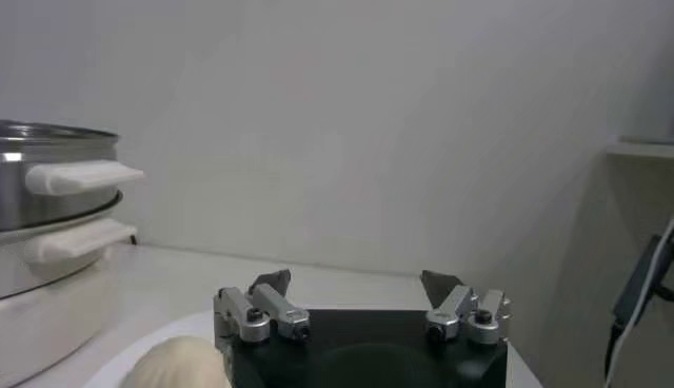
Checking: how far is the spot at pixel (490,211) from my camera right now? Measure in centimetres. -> ~59.6 centimetres
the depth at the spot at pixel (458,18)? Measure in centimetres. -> ~54.4 centimetres
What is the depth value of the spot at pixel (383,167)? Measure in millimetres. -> ~600 millimetres
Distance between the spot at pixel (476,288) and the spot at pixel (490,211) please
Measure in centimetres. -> ~14.2 centimetres
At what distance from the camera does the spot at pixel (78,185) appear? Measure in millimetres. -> ~278 millimetres
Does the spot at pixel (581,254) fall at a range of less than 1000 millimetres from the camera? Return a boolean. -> True
